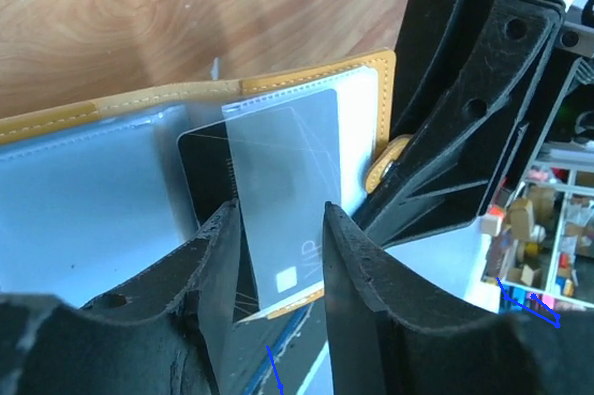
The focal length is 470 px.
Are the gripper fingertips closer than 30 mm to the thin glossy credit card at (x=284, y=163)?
Yep
